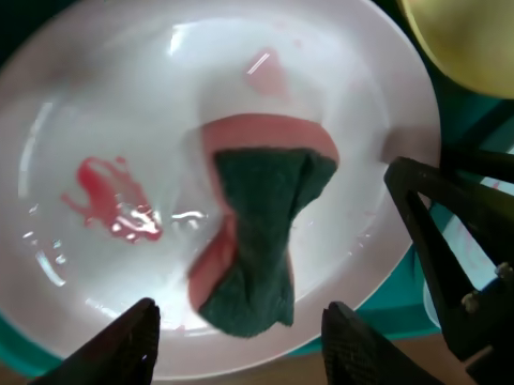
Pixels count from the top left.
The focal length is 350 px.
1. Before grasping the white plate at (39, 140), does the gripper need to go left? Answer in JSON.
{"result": true}
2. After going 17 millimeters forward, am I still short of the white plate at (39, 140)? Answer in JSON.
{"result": true}
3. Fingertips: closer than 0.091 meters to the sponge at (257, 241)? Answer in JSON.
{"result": true}
